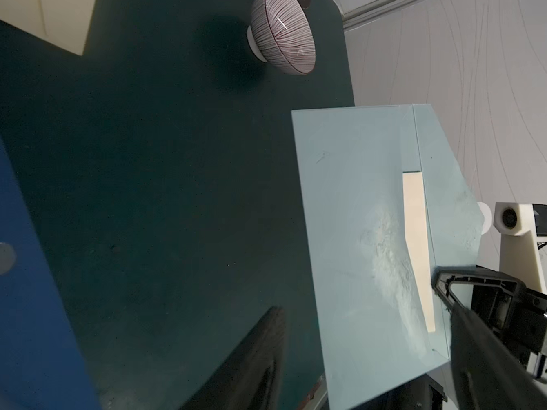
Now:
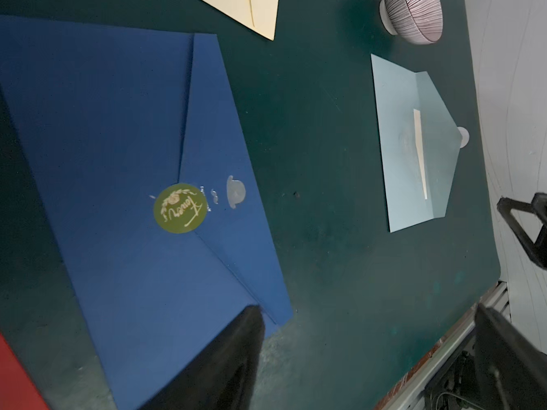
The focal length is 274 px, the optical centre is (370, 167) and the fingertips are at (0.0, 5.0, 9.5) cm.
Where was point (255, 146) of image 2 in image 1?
[42, 191]
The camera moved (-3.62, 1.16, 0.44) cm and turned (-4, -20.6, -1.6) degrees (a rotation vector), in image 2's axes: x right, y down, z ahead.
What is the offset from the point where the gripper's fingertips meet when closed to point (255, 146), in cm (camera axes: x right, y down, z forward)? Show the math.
Match in image 1: (42, 191)
Lens distortion: small
Corrected for the turn = (42, 191) rotated by (4, 20.6, 1.6) degrees = (215, 162)
Parallax in x = 215 - 255 = -40 px
Pixels from centre = 215 - 370 = -155 px
Depth = (focal length * move right - pixels from centre * move ahead) / parallax = (274 * (-3.62) - (-155) * 0.44) / (-40) = (-991.88 - (-68.2)) / (-40) = -923.68 / (-40) = 23.1 cm
Right of the camera = (x - centre x) * depth / focal length = (255 - 370) * 23.1 / 274 = -9.7 cm
Down from the camera = (y - centre y) * depth / focal length = (146 - 167) * 23.1 / 274 = -1.8 cm
Offset = (right, down, depth) - fingertips = (-9.7, -1.8, 23.1) - (0.0, 5.0, 9.5) = (-9.7, -6.8, 13.6) cm
Is that point where the fingertips would close? no
